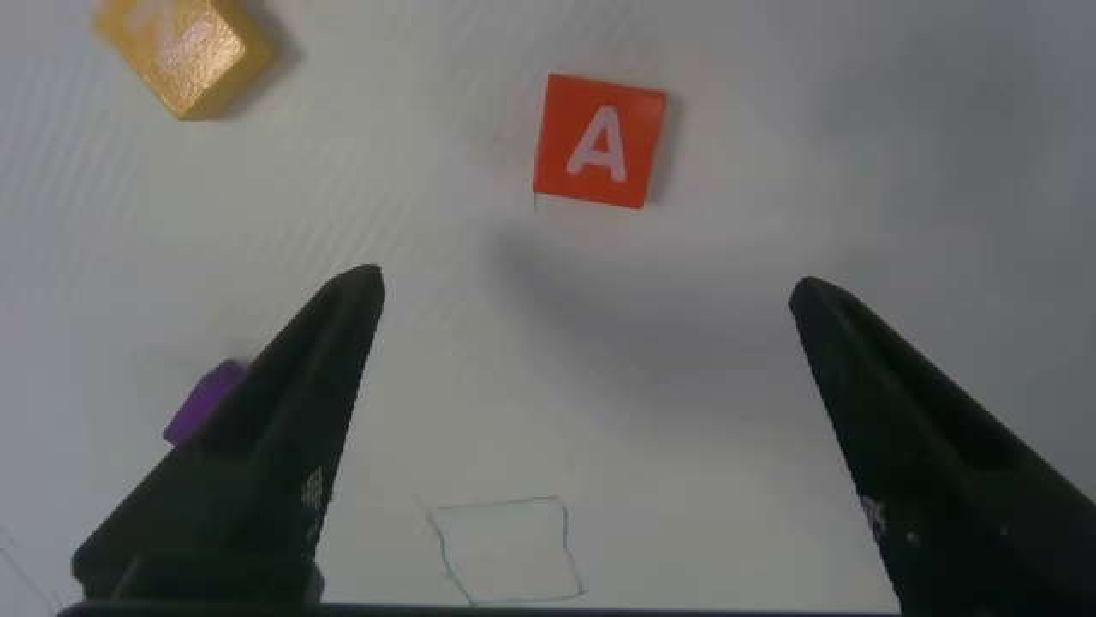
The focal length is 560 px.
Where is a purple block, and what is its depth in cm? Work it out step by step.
Position in the image: (211, 383)
Edge pixels: (168, 441), (237, 360)
Span in the image = sqrt((237 - 168)^2 + (441 - 360)^2) = 106 px
Real span: about 3.3 cm
Distance = focal length * real span / span in the image = 560 * 3.3 / 106 = 17.4 cm
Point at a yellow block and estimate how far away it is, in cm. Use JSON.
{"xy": [192, 43], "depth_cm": 13.7}
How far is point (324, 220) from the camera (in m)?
0.17
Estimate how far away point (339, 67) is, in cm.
15.3
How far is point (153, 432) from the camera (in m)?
0.20
